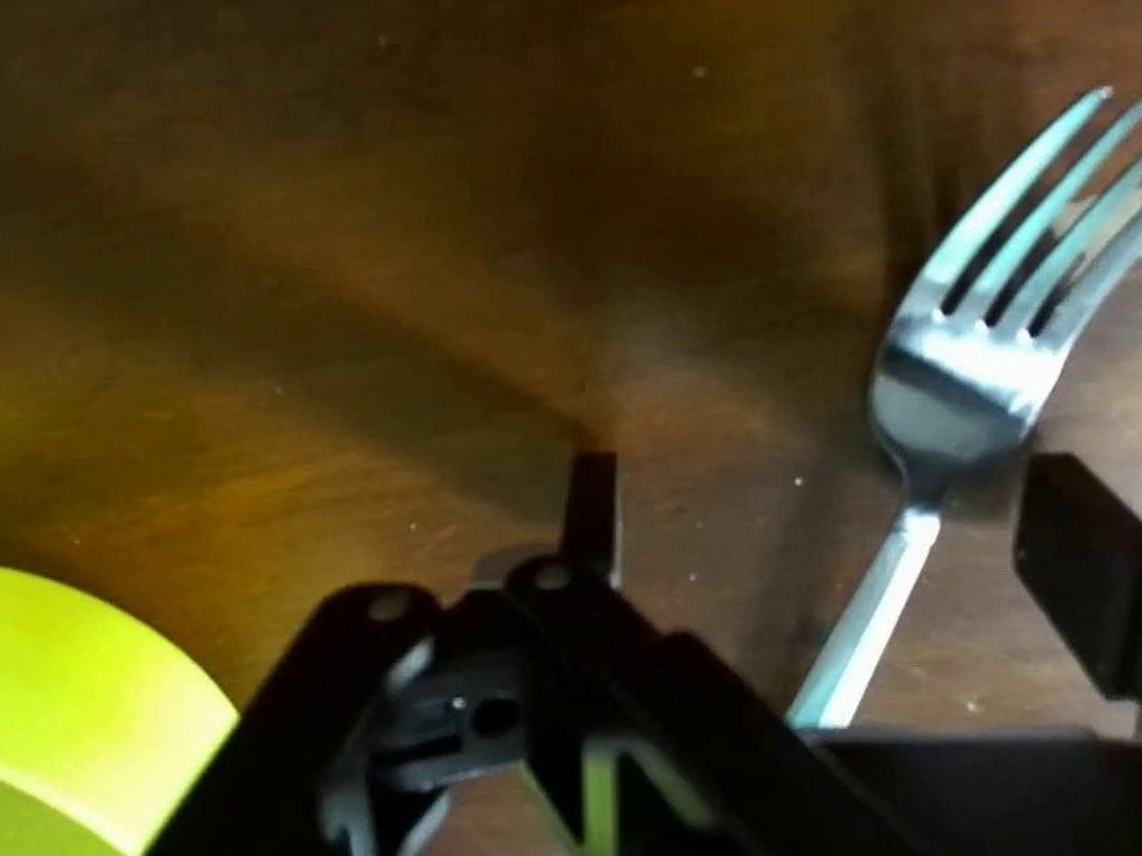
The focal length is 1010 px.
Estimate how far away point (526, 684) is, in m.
0.115
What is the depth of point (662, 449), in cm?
16.1
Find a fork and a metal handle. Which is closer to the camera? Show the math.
Fork: pixel (972, 354), depth ≈ 14.8 cm
Metal handle: pixel (844, 667), depth ≈ 17.5 cm
Compare the depths: 14.8 < 17.5
Closer to the camera: fork
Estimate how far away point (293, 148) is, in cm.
13.8
